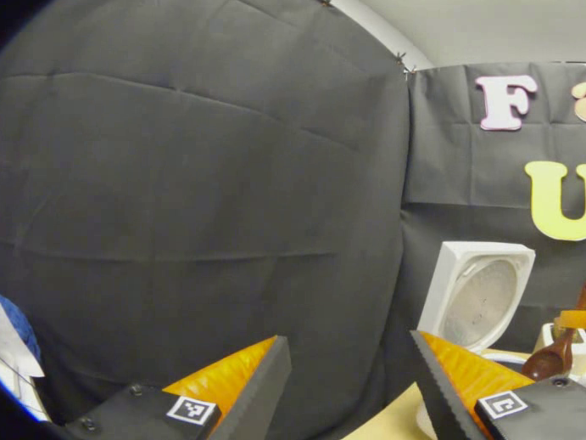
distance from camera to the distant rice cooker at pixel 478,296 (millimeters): 397
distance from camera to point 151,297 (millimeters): 530
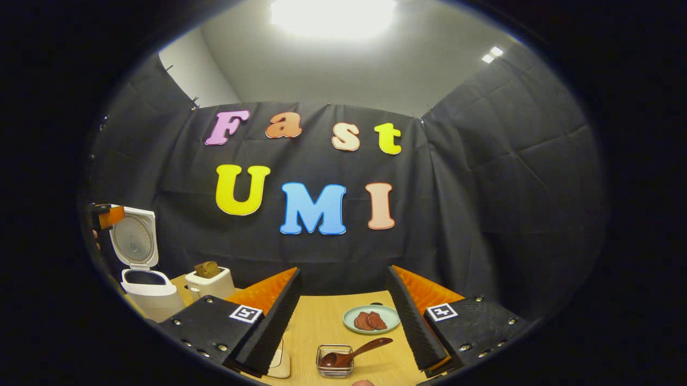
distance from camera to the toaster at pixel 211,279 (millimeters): 379
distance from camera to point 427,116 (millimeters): 1148
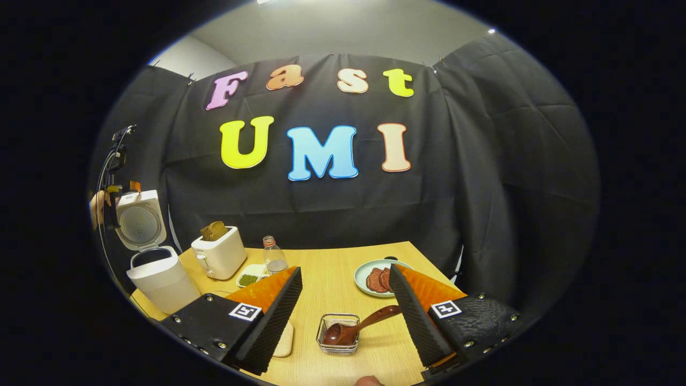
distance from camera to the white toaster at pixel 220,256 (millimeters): 419
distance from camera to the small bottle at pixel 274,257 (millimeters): 384
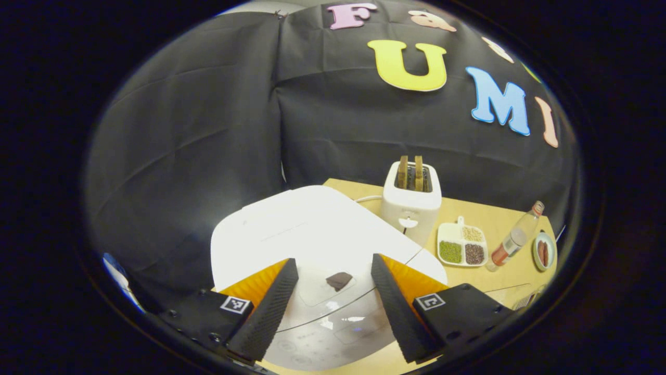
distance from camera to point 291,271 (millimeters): 133
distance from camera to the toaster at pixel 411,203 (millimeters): 322
